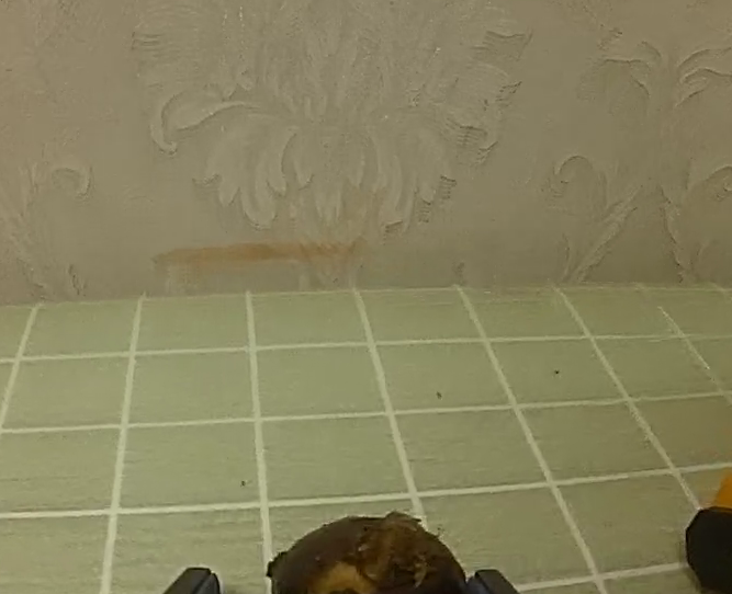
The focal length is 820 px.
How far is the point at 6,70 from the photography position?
264 millimetres

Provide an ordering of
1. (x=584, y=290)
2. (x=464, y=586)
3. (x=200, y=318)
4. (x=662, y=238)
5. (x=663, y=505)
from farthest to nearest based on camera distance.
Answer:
(x=662, y=238) → (x=584, y=290) → (x=200, y=318) → (x=663, y=505) → (x=464, y=586)

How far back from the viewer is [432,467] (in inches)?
8.33

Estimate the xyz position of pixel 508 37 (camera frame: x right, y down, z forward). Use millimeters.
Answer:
(52, -96, 289)

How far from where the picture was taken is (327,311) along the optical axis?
0.920ft

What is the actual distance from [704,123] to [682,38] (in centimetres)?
3.8

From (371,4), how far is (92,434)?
0.17 meters

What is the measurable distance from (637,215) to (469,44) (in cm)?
10.4

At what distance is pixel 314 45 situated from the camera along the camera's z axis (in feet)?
0.92

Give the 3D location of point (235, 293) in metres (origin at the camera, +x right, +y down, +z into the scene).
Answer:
(-0.051, -0.002, 0.316)

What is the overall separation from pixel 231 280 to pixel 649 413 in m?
0.16

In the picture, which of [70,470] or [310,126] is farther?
[310,126]

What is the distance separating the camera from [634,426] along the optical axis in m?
0.23

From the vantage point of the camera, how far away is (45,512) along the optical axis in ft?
0.62

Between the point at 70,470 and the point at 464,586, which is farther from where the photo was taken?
the point at 70,470

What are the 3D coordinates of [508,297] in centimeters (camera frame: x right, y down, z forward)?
(5.1, 0.0, 29.4)

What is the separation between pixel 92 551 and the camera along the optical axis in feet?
0.58

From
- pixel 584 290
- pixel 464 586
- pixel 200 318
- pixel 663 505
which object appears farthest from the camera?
pixel 584 290

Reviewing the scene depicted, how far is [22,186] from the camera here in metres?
0.28

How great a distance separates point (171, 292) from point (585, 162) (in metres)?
0.17

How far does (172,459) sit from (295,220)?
0.12 meters

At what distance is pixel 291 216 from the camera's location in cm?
30.8

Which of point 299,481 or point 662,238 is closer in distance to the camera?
point 299,481
